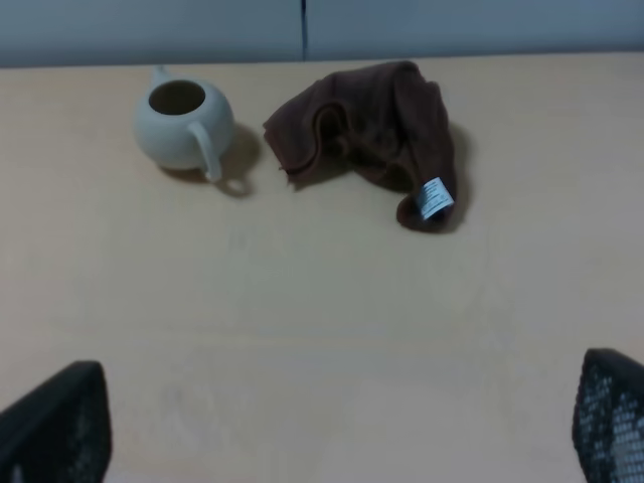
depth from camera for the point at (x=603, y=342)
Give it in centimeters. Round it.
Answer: around 44 centimeters
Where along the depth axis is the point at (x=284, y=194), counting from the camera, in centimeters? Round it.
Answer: around 54 centimeters
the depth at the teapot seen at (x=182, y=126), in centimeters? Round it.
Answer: around 51 centimeters
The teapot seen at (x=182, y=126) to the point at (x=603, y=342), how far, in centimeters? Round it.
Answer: around 36 centimeters
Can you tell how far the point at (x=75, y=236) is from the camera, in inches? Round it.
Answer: around 20 inches
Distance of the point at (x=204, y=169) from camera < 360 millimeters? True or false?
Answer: false
